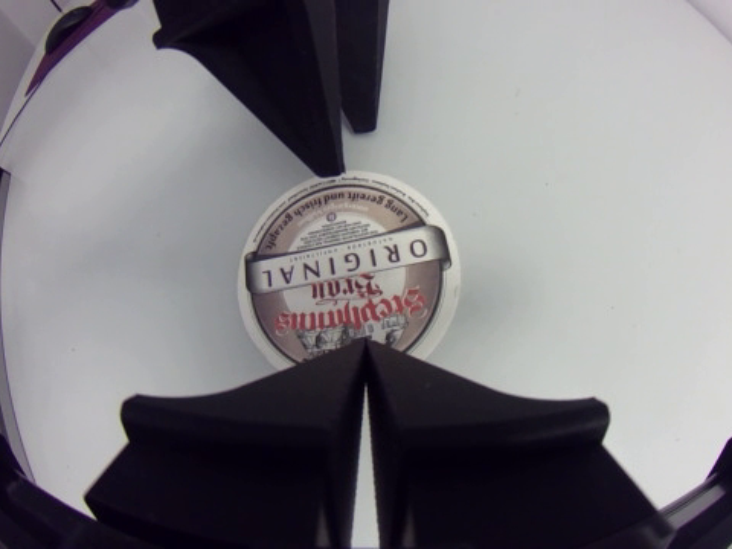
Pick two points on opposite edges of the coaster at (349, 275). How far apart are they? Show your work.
Physical size ≈ 9.7 cm
Edge pixels: (240, 276), (456, 259)
Size in the image = sqrt((456 - 240)^2 + (276 - 259)^2) = 217 px
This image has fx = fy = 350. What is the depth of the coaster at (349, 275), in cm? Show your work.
Distance from the camera = focal length * physical size / size in the image = 350 * 9.7 / 217 = 15.6 cm
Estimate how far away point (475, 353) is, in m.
0.134
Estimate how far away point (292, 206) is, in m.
0.161
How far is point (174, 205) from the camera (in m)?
0.174
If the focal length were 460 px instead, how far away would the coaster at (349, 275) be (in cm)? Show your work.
Distance from the camera = focal length * physical size / size in the image = 460 * 9.7 / 217 = 20.6 cm
